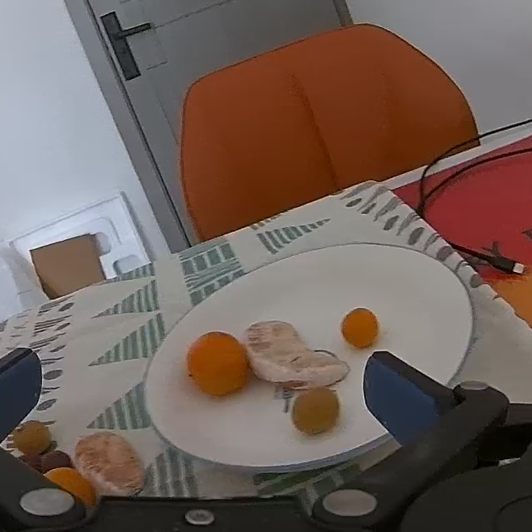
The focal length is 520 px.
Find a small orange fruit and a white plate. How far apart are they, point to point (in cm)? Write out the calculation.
Small orange fruit: pixel (217, 361), depth ≈ 31.4 cm
White plate: pixel (420, 306), depth ≈ 30.1 cm
Gap across the image ≈ 13.2 cm
Depth gap = 31.4 - 30.1 = 1.3 cm
Total distance = √(gap across the image² + depth gap²) = √(13.2² + 1.3²) = 13.3 cm
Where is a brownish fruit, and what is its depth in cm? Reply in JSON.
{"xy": [317, 408], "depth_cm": 26.1}
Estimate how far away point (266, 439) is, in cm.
27.6
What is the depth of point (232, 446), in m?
0.27
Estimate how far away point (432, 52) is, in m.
1.20
